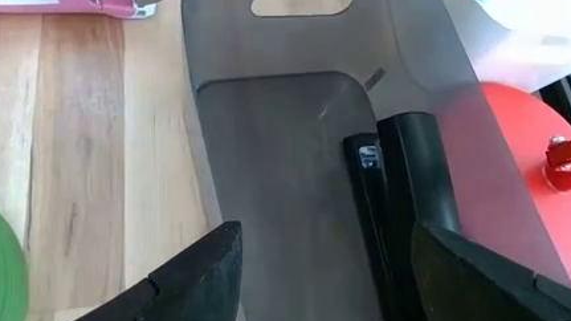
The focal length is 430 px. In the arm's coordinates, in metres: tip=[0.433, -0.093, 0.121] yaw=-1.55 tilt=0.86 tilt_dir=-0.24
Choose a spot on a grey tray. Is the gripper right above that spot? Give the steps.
Grey tray: at (298, 97)
Where the gripper would land: (243, 305)
Gap right in the image: about 0.028 m
Gap up in the image: about 0.127 m
Image right, in the arm's axes = (cos(yaw), sin(yaw)) = (cos(-1.55), sin(-1.55)) = (0.021, -1.000)
Image up, in the arm's axes = (-sin(yaw), cos(yaw)) = (1.000, 0.021)
Move = gap right * image right + gap up * image up = 0.028 * (0.021, -1.000) + 0.127 * (1.000, 0.021) = (0.128, -0.025) m
Target = tip + move = (0.433, -0.093) + (0.128, -0.025) = (0.561, -0.118) m
Distance to move = sqrt(0.128^2 + (-0.025)^2) = 0.130 m
Lined up (within 0.02 m)? 0.130 >= 0.02, so no
